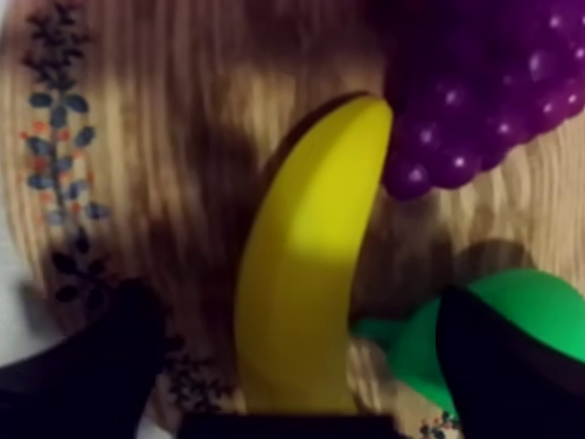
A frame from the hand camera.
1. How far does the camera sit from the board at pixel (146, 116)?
~12.8 centimeters
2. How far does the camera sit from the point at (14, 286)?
~13.3 centimeters
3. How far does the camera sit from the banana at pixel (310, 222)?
~11.6 centimeters
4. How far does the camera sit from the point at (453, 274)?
~16.8 centimeters
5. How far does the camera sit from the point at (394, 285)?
~16.2 centimeters
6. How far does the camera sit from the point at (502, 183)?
~16.6 centimeters
